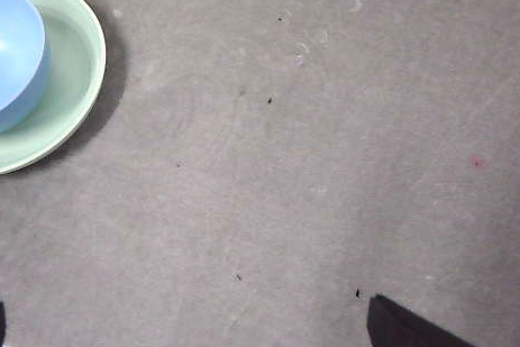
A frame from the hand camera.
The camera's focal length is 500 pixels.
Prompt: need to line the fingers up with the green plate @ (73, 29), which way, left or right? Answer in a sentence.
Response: To reach the green plate @ (73, 29), the hand has to go left.

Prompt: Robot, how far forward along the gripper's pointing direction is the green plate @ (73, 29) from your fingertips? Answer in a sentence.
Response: The approach depth from the fingertips to the green plate @ (73, 29) is about 370 millimetres.

